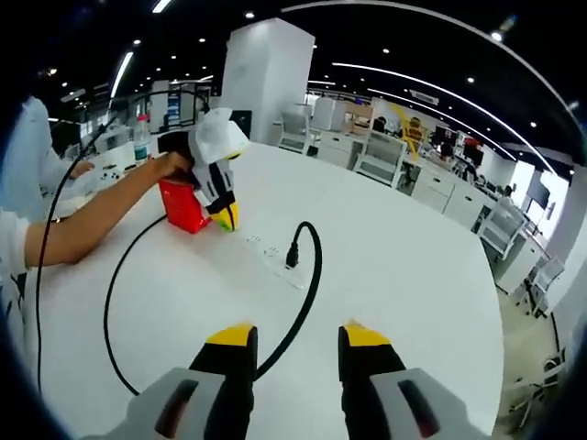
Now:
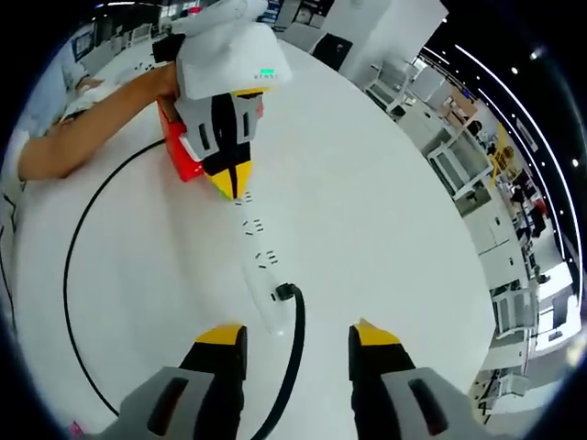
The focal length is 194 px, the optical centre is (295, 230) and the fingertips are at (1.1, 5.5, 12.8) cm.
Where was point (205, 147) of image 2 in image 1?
[212, 195]
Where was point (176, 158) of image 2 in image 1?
[184, 218]
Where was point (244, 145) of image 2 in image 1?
[230, 192]
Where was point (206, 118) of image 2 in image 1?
[209, 178]
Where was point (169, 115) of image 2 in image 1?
[181, 182]
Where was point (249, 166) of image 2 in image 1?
[237, 203]
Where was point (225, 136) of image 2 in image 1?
[219, 187]
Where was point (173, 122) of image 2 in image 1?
[186, 185]
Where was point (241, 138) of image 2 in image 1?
[228, 188]
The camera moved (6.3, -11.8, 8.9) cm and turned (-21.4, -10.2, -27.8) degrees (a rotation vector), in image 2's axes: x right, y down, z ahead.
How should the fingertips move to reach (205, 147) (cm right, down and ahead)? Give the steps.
Match in image 1: (212, 195)
Lens distortion: noticeable, but triangulation still works here
With the camera's turn undone = (212, 195) rotated by (21.4, 10.2, 27.8) degrees = (286, 84)
Shift in x = 286 - 205 = 81 px
Pixels from centre = 286 - 295 = -9 px
Depth = (focal length · move right - pixels from centre · move ahead) / shift = (194 · 6.3 - (-9) · 8.9) / 81 = (1222.2 - (-80.1)) / 81 = 1302.3 / 81 = 16.1 cm
Right of the camera ≈ -8.8 cm
Down from the camera ≈ -8.1 cm
From the fingertips = (right, down, depth) - fingertips = (-8.8, -8.1, 16.1) - (1.1, 5.5, 12.8) = (-9.9, -13.6, 3.3) cm
Would the fingertips close on that exact spot? no
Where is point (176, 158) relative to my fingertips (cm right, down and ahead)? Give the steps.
Match in image 1: (184, 218)
Lens distortion: too large to triangulate
Depth by eye ≈ 18.3 cm
Right of the camera ≈ -13.9 cm
Down from the camera ≈ -8.4 cm
From the fingertips = (right, down, depth) - fingertips = (-13.9, -8.4, 18.3) - (1.1, 5.5, 12.8) = (-15.0, -13.9, 5.5) cm
Would the fingertips close on that exact spot? no
